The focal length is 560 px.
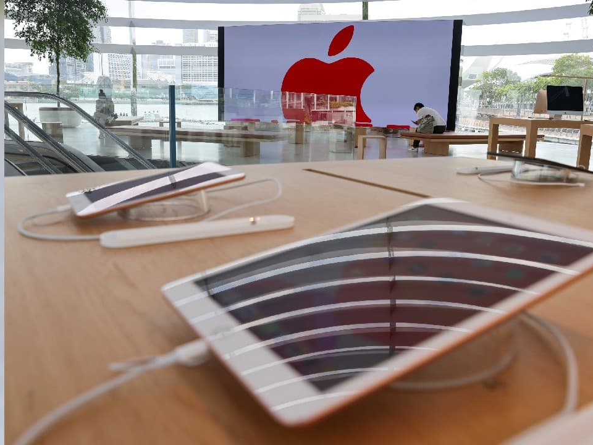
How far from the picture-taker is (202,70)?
11909mm

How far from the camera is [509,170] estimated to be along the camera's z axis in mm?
1073

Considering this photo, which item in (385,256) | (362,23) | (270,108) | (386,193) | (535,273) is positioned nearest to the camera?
(535,273)

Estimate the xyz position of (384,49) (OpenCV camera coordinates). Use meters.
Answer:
(1.37, -2.68, 8.58)

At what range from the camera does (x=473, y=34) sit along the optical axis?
35.3ft

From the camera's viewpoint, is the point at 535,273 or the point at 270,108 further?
the point at 270,108

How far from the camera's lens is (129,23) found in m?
11.5

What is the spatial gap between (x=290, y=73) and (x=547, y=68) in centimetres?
527

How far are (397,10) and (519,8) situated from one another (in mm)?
2294

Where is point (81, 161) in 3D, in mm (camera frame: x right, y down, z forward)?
(-1238, -351, 3274)

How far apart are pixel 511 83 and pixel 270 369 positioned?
11.4m

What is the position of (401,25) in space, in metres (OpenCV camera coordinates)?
(1.60, -3.01, 8.43)

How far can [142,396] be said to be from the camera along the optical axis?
0.27 meters

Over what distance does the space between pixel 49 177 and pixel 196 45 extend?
452 inches

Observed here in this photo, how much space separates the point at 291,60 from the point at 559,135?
4.59m

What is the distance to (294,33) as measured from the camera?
9.07m

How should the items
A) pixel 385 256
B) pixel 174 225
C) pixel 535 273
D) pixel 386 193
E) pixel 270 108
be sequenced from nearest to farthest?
1. pixel 535 273
2. pixel 385 256
3. pixel 174 225
4. pixel 386 193
5. pixel 270 108

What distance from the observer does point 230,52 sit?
961 cm

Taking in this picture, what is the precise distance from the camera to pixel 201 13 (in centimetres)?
1160

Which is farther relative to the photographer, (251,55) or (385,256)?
(251,55)

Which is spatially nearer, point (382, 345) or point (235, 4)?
point (382, 345)

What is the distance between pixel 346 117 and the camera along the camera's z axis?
3.88 metres

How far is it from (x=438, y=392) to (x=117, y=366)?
0.54ft
